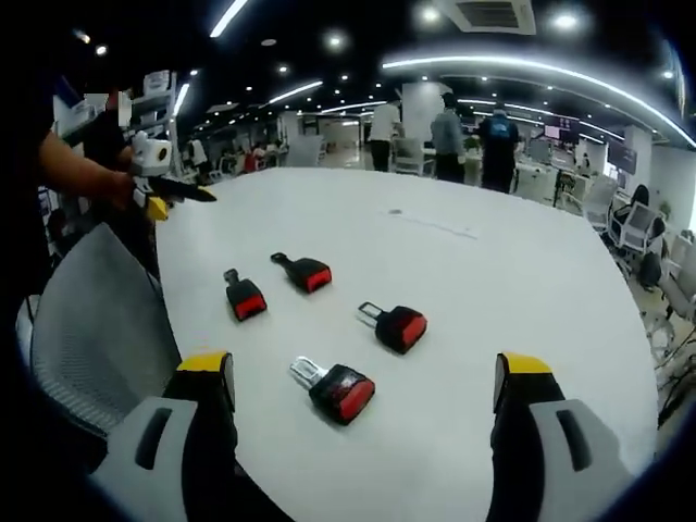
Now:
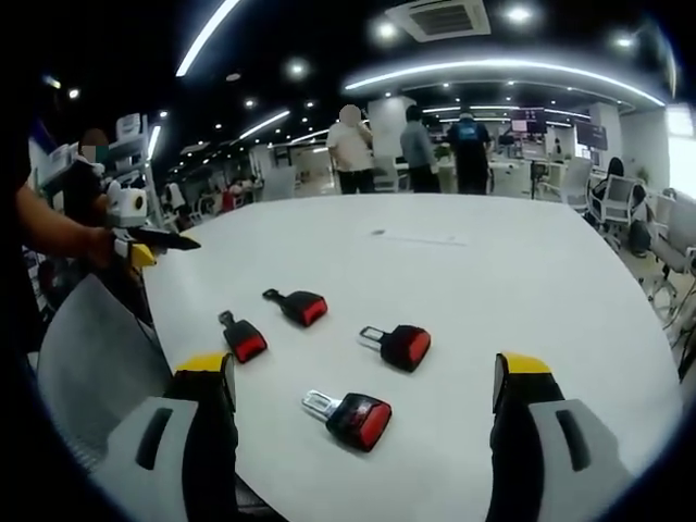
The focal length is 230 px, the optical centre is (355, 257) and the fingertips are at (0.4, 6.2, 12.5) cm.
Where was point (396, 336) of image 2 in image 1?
[393, 316]
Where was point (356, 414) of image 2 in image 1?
[339, 387]
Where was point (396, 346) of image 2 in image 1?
[391, 326]
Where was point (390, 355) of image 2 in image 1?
[385, 334]
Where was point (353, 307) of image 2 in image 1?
[357, 281]
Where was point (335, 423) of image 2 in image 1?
[318, 393]
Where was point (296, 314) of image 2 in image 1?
[300, 280]
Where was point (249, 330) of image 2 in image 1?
[251, 289]
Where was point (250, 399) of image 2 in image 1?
[243, 358]
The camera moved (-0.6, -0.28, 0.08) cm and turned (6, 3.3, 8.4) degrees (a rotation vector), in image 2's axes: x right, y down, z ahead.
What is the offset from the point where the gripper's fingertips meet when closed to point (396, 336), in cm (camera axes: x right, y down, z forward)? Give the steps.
Same point in image 1: (393, 316)
Lens distortion: small
Corrected for the turn = (393, 316) rotated by (-6, -3.3, -8.4) degrees = (391, 336)
Parallax in x = 391 - 396 = -5 px, too small to triangulate
Depth: about 25.7 cm
Right of the camera: about 4.8 cm
Down from the camera: about 9.4 cm
From the fingertips = (right, down, depth) - fingertips = (4.8, 9.4, 25.7) - (0.4, 6.2, 12.5) = (4.4, 3.2, 13.2) cm
Between the fingers? no
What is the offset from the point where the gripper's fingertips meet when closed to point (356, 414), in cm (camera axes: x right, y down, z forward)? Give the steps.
Same point in image 1: (339, 387)
Lens distortion: too large to triangulate
Depth: about 16.9 cm
Right of the camera: about 0.1 cm
Down from the camera: about 14.0 cm
From the fingertips = (right, down, depth) - fingertips = (0.1, 14.0, 16.9) - (0.4, 6.2, 12.5) = (-0.3, 7.8, 4.4) cm
Between the fingers? no
